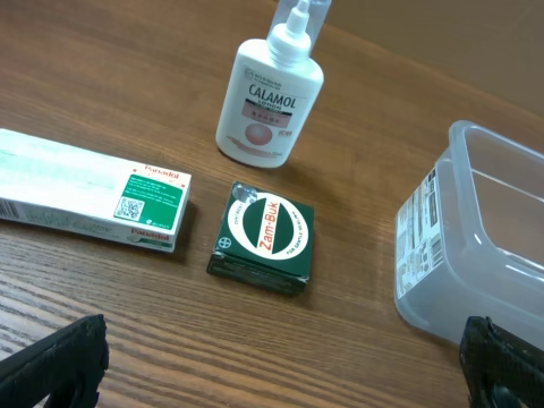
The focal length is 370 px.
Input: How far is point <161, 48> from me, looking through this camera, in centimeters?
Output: 38.0 cm
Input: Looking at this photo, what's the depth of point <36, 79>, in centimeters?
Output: 30.1 cm
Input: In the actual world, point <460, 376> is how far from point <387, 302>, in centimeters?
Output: 6.8 cm
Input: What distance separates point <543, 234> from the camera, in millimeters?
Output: 312 mm
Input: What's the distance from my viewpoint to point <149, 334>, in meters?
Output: 0.205 m
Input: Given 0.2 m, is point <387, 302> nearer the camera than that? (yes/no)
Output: no
